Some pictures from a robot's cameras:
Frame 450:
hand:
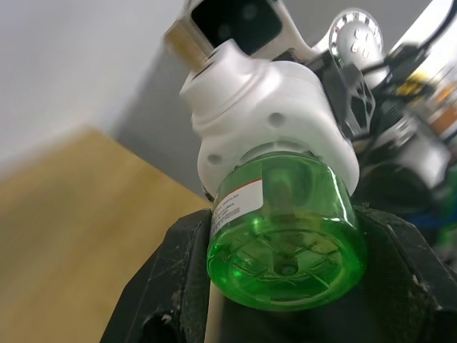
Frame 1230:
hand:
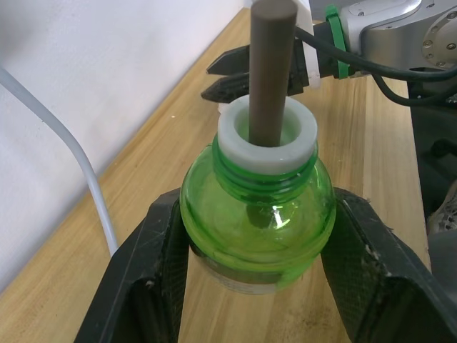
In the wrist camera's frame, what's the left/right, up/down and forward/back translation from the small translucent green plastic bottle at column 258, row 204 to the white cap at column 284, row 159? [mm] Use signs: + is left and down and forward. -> -5, -10, -8
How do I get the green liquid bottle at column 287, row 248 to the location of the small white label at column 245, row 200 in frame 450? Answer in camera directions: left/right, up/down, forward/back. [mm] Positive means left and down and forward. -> 11, -12, 3
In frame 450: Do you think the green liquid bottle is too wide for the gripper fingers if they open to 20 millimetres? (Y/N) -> Y
